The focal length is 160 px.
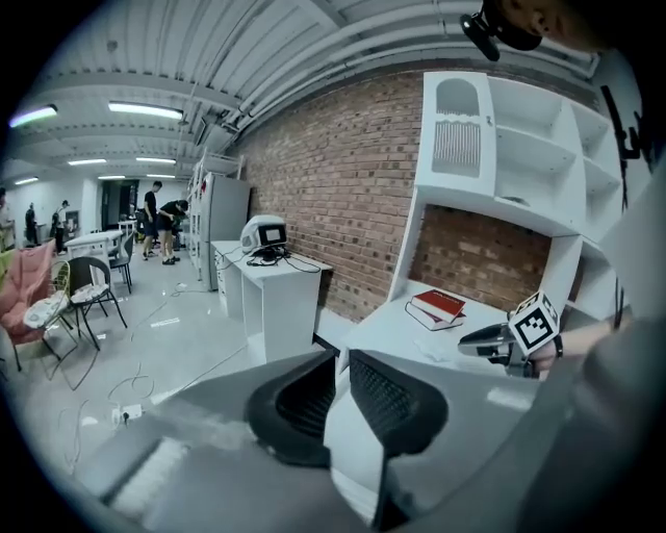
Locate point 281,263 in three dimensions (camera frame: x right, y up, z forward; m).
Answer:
(-0.364, 0.042, 1.003)

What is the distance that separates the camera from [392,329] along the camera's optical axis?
1.554 feet

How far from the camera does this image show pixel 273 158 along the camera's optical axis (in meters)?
1.515

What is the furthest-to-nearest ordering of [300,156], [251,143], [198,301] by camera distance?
[251,143]
[198,301]
[300,156]

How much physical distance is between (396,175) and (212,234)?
200.8 cm

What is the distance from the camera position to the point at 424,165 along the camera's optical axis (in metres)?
0.488

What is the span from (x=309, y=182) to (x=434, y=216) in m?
1.014

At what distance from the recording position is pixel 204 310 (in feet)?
4.472

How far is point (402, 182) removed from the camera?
32.38 inches

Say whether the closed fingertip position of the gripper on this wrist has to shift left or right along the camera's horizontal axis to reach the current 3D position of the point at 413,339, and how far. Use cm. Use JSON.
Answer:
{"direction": "right", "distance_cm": 22.7}

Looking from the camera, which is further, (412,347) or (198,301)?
(198,301)

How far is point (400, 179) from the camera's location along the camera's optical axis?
2.708ft

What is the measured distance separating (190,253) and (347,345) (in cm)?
361.5

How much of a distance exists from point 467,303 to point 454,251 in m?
0.276

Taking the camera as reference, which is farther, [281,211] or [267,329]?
[281,211]

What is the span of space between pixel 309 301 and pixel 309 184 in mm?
964

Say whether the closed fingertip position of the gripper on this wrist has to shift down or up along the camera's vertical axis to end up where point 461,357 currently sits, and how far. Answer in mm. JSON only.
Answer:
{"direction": "down", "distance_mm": 211}

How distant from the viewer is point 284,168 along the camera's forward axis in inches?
55.49

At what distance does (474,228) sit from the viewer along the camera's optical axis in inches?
24.98

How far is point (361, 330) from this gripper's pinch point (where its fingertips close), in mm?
362

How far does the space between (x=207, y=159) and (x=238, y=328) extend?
2381 mm

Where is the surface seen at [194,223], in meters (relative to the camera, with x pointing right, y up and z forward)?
(-2.510, 0.829, 2.149)

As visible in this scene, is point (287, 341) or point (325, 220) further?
point (325, 220)

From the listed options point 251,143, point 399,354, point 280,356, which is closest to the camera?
point 399,354

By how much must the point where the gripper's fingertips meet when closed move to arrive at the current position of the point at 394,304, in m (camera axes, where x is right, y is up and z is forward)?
(0.247, -0.097, 0.548)

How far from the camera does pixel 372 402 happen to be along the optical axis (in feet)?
0.265

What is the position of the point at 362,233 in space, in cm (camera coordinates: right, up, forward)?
(17.3, 24.3, 102.3)
